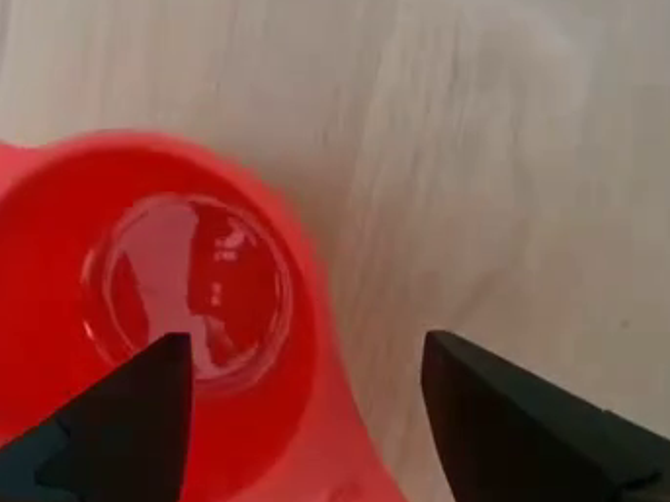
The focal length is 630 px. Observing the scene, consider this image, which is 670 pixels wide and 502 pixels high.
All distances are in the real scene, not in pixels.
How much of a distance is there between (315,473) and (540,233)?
0.247ft

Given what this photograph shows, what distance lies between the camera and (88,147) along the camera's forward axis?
10.7cm

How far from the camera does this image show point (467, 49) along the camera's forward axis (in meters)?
0.14

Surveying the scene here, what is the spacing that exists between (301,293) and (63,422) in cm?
7.8

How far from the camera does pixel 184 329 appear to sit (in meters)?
0.15

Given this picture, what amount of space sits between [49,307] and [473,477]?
92 mm

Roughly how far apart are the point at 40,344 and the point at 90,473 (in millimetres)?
79

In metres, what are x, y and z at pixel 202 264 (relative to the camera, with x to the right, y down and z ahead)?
(-0.031, 0.003, 0.144)

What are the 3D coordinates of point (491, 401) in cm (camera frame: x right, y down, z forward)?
(2.1, 2.0, 8.7)

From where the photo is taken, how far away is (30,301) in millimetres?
125

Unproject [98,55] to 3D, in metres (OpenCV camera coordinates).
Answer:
(-0.056, -0.046, 0.144)

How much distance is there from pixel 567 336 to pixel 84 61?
0.13m

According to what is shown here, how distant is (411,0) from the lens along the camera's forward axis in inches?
5.41

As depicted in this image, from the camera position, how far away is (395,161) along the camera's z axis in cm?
14.3

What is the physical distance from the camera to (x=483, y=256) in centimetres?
14.4

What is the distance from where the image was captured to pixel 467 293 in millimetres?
145

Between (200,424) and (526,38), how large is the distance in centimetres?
10.9

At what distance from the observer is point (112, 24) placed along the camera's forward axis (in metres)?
0.14
